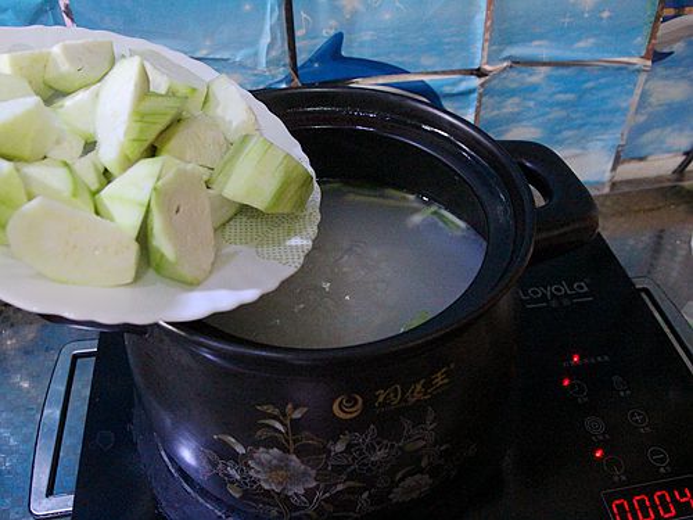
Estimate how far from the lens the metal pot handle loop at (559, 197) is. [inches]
30.7in from the camera.
